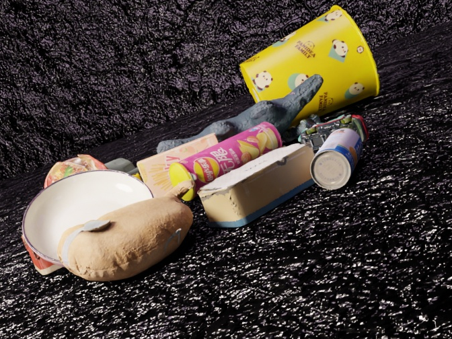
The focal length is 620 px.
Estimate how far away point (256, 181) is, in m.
0.821
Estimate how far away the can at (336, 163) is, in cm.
84.5
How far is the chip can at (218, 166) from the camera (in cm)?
111.1
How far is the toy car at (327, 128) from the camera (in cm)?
100.7
